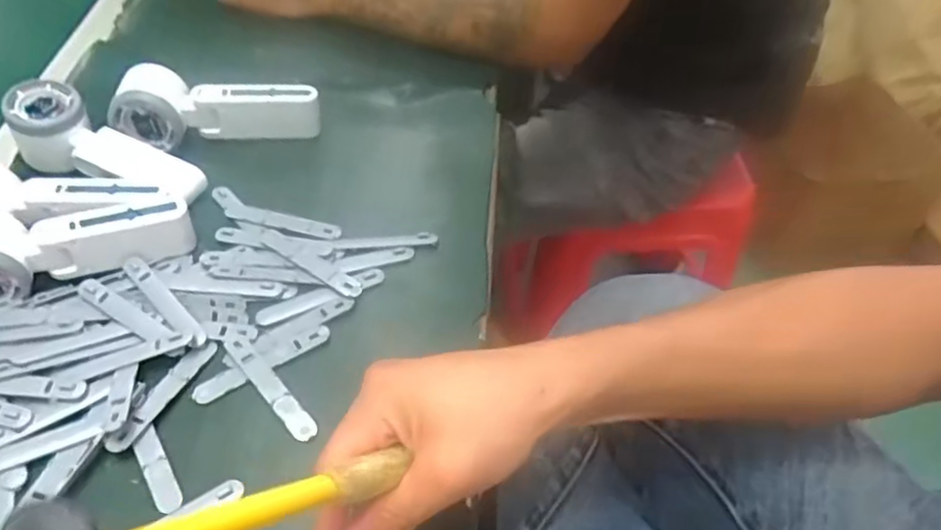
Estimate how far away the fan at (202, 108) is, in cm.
55.9
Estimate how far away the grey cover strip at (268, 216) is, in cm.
50.9
